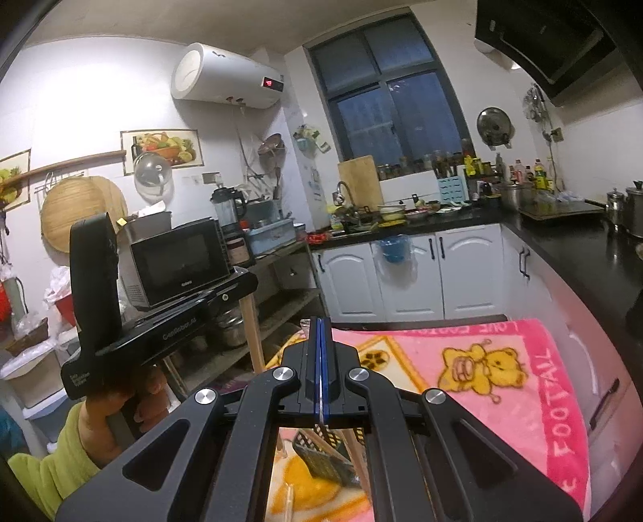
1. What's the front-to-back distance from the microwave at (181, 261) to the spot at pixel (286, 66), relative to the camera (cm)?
98
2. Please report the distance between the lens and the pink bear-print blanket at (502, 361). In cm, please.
41
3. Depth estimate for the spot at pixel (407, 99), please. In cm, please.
165
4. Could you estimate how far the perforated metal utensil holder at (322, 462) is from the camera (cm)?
27
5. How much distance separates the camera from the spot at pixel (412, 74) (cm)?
153
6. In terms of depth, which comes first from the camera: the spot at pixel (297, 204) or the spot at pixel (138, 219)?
spot at pixel (138, 219)
